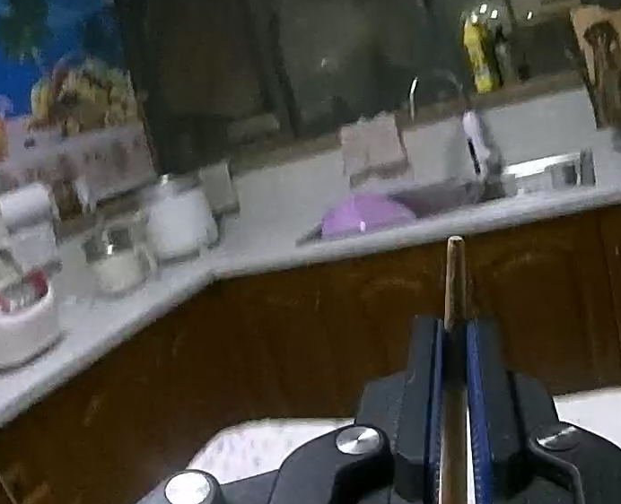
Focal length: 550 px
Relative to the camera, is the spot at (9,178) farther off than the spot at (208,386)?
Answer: Yes
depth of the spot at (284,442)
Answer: 0.67 m
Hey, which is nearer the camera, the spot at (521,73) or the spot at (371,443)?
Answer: The spot at (371,443)
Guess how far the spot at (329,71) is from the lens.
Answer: 2.04 m
